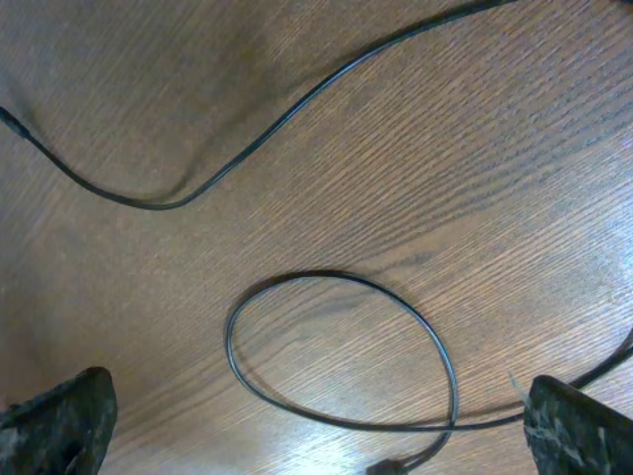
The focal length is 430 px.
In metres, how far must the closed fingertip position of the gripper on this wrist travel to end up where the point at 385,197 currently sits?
0.15

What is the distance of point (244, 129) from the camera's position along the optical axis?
0.803 ft

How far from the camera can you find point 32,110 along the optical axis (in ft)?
0.94

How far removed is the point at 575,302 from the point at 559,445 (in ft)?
0.54

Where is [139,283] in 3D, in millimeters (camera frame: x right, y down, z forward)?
(-126, 32, 306)

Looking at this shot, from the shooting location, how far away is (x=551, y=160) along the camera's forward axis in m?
0.20

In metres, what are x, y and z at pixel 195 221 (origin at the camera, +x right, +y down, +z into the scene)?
(-0.077, -0.011, 0.275)

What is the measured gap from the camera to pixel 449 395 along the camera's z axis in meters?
0.26

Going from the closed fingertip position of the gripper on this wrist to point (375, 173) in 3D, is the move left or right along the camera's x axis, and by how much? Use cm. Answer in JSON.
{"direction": "right", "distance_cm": 3.0}

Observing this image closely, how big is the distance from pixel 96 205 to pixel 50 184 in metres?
0.04

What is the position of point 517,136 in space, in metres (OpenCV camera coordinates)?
(0.097, -0.049, 0.204)

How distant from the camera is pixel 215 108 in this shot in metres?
0.25

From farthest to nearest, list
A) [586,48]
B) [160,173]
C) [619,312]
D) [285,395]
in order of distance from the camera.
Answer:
1. [285,395]
2. [160,173]
3. [619,312]
4. [586,48]

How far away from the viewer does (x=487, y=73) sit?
199mm

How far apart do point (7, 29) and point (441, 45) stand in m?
0.27

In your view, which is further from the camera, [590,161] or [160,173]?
[160,173]

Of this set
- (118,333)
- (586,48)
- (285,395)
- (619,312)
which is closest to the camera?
(586,48)

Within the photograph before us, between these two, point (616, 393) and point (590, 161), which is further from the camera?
point (616, 393)

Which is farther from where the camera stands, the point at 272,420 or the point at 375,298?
the point at 272,420

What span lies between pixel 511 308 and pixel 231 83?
19.8 cm

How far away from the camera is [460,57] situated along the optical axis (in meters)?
0.20

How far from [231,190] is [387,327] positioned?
12.5 cm

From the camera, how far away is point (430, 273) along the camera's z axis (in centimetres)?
23.9

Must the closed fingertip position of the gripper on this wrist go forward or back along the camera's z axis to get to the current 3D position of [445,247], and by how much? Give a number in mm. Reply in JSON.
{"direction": "forward", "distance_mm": 137}

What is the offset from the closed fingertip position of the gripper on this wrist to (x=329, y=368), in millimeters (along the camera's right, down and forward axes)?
(7, 52, 186)

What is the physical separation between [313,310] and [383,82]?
0.14 meters

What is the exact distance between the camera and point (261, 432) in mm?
318
